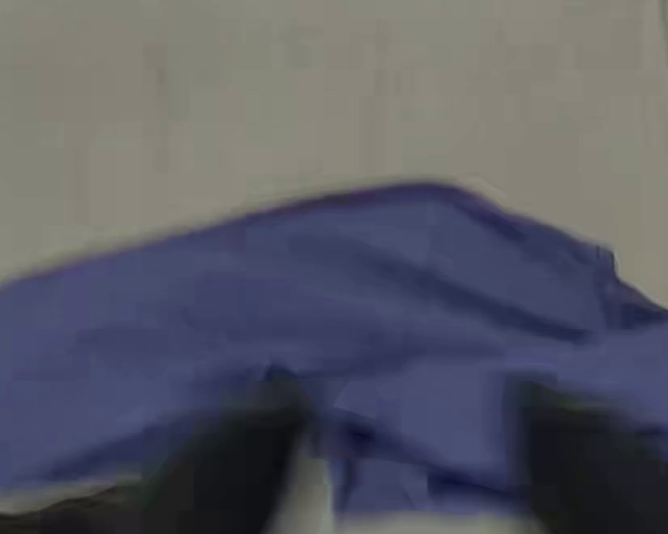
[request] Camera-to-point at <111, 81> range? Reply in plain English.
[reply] By my estimate, the point at <111, 81> is 13.1 inches from the camera.
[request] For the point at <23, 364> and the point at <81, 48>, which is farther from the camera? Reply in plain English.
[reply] Of the two, the point at <23, 364> and the point at <81, 48>, the farther is the point at <81, 48>.
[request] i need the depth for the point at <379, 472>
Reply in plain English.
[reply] The photo places the point at <379, 472> at a depth of 8.8 inches.
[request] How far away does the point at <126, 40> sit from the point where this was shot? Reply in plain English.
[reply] From the viewpoint of this photo, the point at <126, 40> is 14.0 inches away.
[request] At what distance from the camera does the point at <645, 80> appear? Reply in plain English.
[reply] By my estimate, the point at <645, 80> is 13.9 inches from the camera.
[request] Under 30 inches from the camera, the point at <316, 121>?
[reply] Yes.
